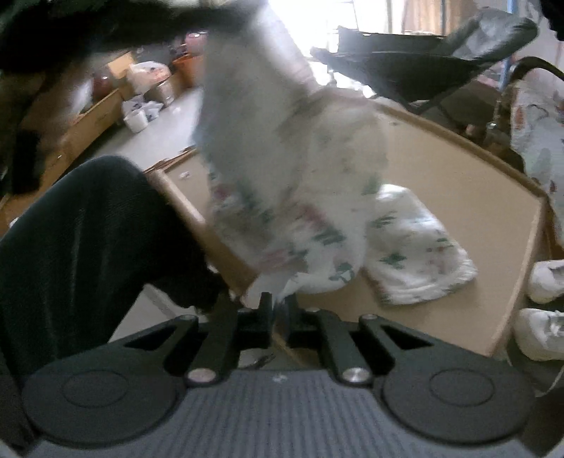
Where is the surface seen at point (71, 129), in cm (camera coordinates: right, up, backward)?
(-155.8, 80.5, -138.4)

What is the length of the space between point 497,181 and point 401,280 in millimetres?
233

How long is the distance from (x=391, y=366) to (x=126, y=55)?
264.1 centimetres

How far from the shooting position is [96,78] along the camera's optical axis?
4.786 feet

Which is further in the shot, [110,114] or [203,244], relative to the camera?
[110,114]

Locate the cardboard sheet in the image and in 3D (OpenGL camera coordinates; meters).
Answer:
(476, 197), at (0.242, 0.048, -0.254)

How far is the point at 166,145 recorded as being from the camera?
1.40 m

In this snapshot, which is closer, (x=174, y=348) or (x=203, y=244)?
(x=174, y=348)

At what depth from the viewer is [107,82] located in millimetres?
1531

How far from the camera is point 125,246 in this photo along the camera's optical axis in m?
0.29

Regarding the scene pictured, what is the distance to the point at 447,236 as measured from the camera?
214 mm

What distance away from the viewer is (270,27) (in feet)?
0.36

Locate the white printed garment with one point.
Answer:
(300, 169)

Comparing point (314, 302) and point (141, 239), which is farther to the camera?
point (141, 239)

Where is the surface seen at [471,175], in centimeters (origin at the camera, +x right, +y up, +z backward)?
(25.9, 8.3, -27.6)

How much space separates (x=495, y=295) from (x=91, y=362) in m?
0.29

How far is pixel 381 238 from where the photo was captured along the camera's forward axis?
0.755 ft

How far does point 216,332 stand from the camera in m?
0.08

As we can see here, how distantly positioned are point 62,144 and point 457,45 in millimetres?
2450
